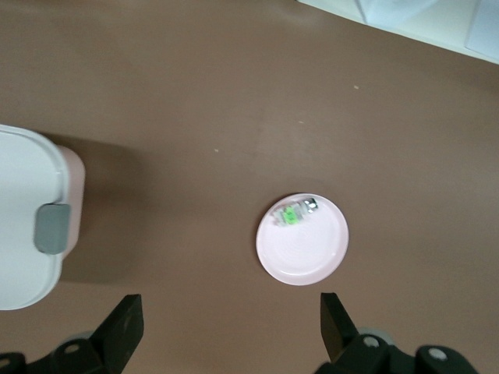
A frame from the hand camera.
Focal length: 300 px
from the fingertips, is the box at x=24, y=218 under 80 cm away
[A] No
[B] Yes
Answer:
[B]
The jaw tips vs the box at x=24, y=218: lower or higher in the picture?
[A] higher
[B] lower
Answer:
[B]
